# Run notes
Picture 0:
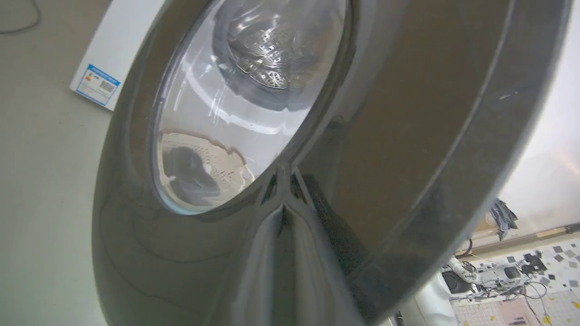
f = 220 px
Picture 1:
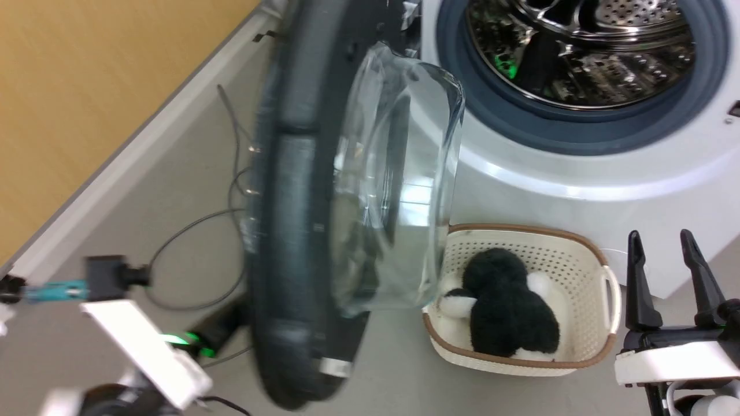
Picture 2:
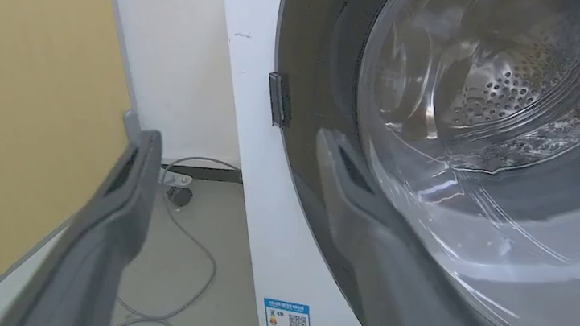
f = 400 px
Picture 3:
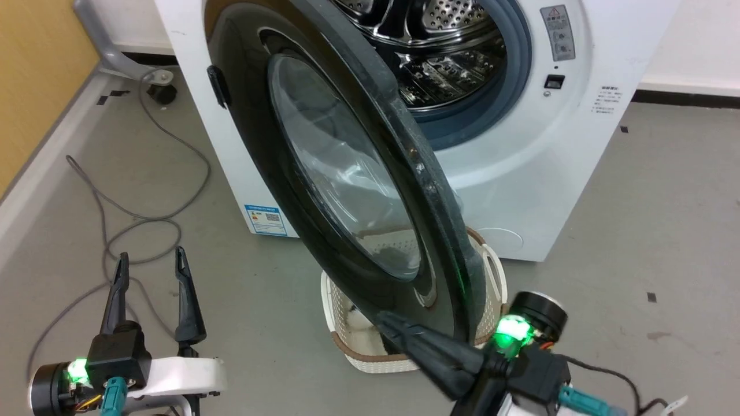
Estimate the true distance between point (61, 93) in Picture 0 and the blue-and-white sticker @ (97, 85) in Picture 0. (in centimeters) That's roughly 7.9 centimeters.
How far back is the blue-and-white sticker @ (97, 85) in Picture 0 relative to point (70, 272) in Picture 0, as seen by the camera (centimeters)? The blue-and-white sticker @ (97, 85) in Picture 0 is 11.9 centimeters farther back.
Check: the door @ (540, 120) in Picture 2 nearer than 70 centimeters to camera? Yes.
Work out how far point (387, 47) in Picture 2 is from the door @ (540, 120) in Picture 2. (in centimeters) Looks like 19.3 centimeters.
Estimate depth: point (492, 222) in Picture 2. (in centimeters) It's about 49.6 centimeters away.
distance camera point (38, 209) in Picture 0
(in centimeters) 40.2 centimeters from the camera.
